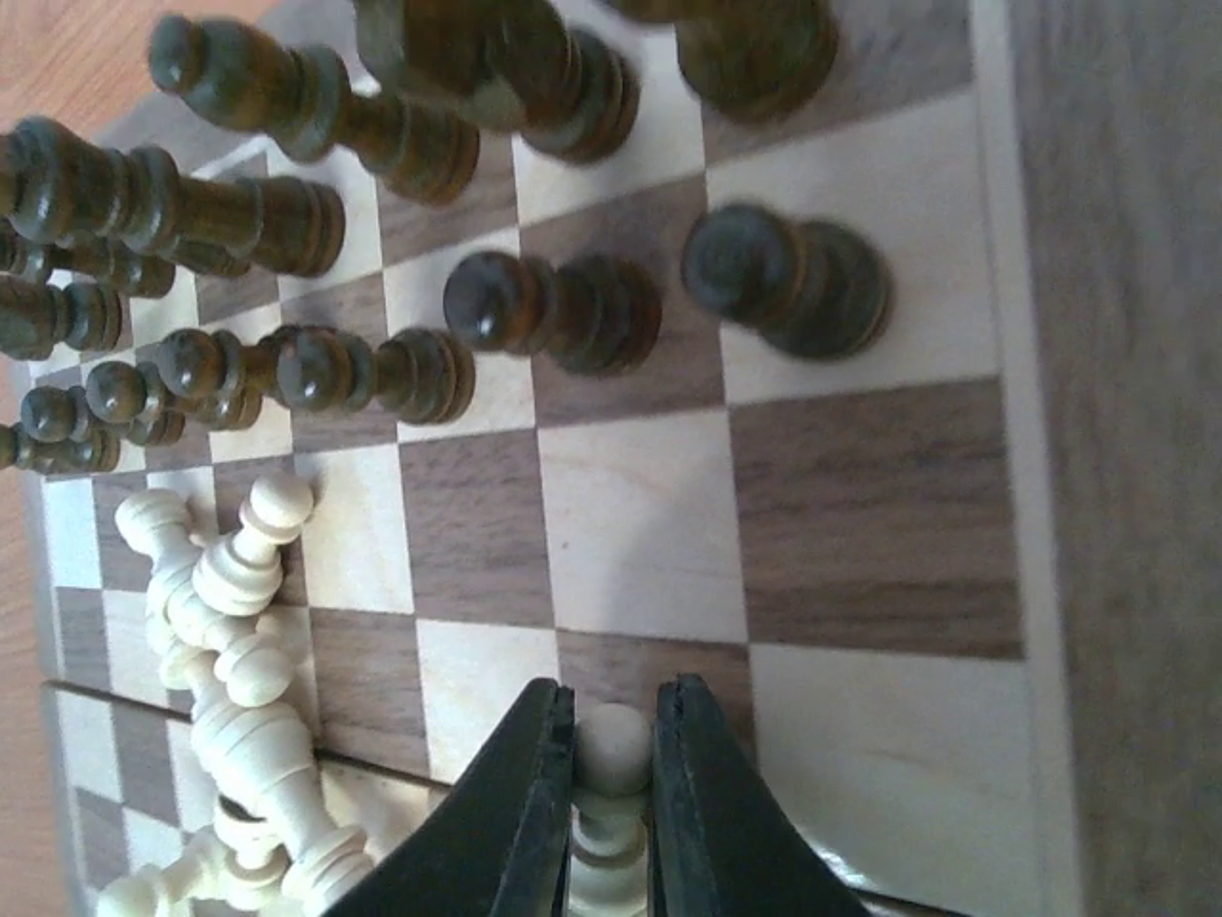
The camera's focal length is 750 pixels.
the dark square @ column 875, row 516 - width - 0.030 m
